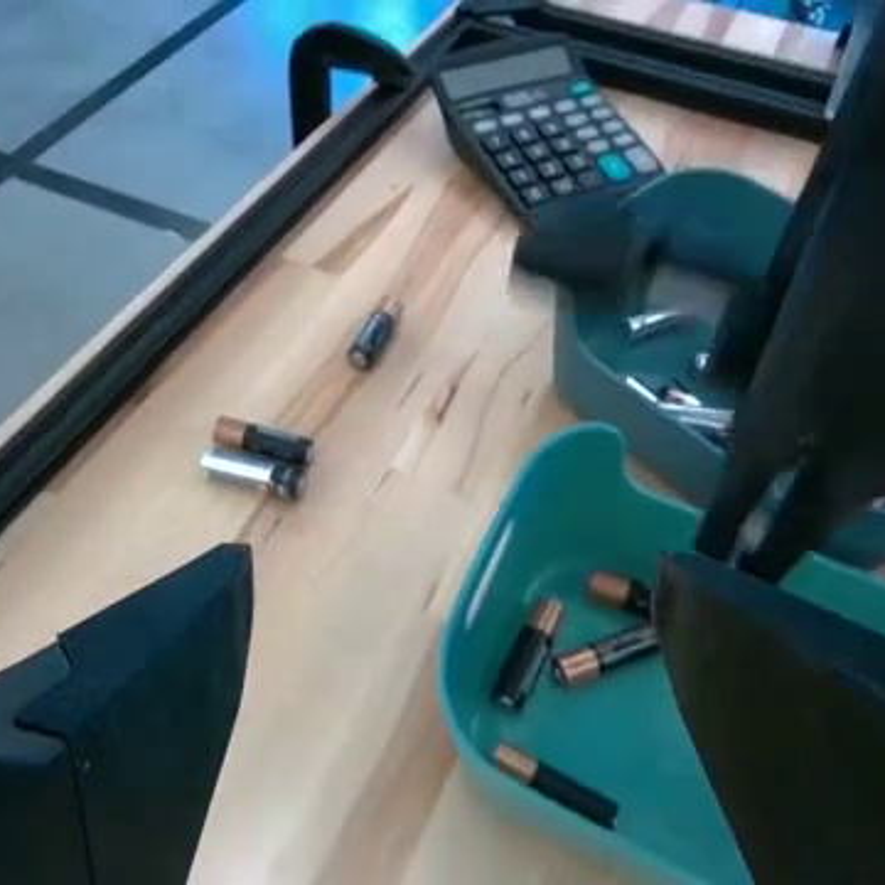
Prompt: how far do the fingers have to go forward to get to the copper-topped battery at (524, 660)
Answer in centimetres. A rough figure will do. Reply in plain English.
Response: In the pointing direction, the distance still to close between the jaws and the copper-topped battery at (524, 660) is 17 cm.

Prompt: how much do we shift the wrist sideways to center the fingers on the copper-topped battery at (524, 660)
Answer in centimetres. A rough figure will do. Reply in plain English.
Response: Compared with the fingertips, the copper-topped battery at (524, 660) sits off to the side by 4 cm right.

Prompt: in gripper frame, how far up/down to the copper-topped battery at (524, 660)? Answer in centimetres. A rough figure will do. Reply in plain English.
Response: The up/down move of the end effector in its own frame that lines it up with the copper-topped battery at (524, 660) is 13 cm down.

